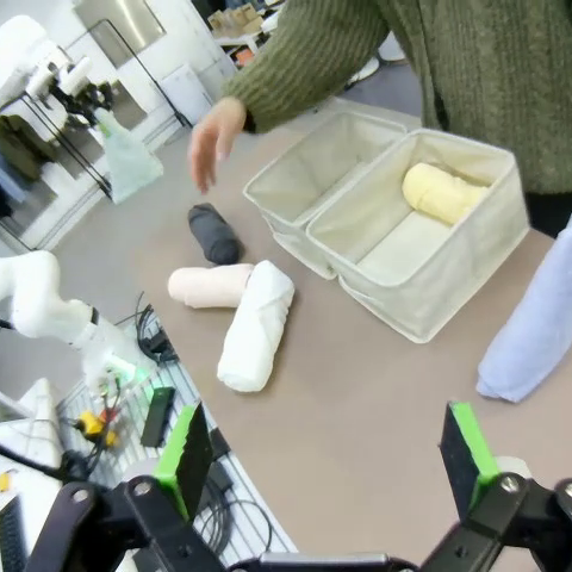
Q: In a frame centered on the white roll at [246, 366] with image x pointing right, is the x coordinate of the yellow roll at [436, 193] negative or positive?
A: Positive.
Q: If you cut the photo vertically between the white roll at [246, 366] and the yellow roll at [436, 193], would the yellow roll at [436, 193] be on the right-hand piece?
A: Yes.
